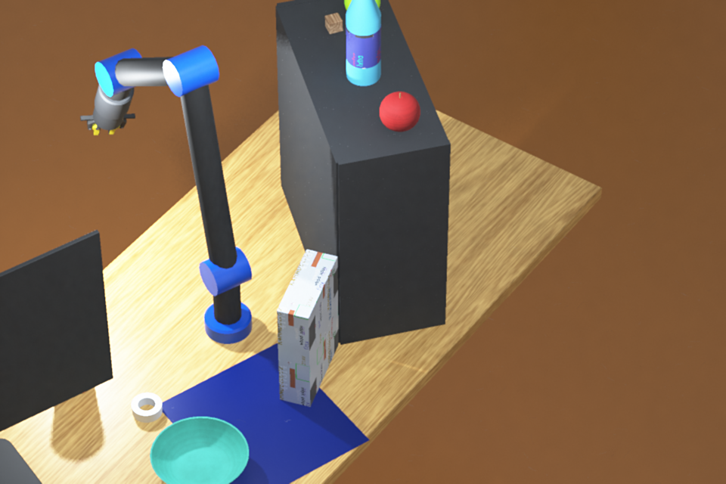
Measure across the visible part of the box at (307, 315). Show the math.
Physical span ≈ 28.0 cm
Endpoints: (307, 249), (308, 406)
Span in the image = sqrt((308 - 307)^2 + (406 - 249)^2) = 157 px
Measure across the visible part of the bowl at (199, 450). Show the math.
Physical span ≈ 16.9 cm
Endpoints: (150, 450), (248, 450)
Span in the image = 248 - 150 = 98 px
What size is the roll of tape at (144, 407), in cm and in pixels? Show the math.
Physical span ≈ 5.2 cm
Endpoints: (131, 407), (161, 407)
Span in the image = 161 - 131 = 30 px
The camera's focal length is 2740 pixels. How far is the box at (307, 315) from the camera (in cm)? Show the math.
Depth = focal length * physical span / span in the image = 2740 * 28.0 / 157 = 488.7 cm
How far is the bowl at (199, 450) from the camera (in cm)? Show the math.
Depth = focal length * physical span / span in the image = 2740 * 16.9 / 98 = 472.5 cm
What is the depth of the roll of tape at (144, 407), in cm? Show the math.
Depth = focal length * physical span / span in the image = 2740 * 5.2 / 30 = 474.9 cm
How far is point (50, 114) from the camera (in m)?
6.345
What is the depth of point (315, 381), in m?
4.855
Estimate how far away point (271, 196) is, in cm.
524.3
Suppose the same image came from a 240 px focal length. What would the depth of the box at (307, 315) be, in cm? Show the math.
Depth = focal length * physical span / span in the image = 240 * 28.0 / 157 = 42.8 cm
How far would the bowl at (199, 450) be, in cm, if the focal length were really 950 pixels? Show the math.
Depth = focal length * physical span / span in the image = 950 * 16.9 / 98 = 163.8 cm
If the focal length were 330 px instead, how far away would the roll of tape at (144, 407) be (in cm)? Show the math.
Depth = focal length * physical span / span in the image = 330 * 5.2 / 30 = 57.2 cm
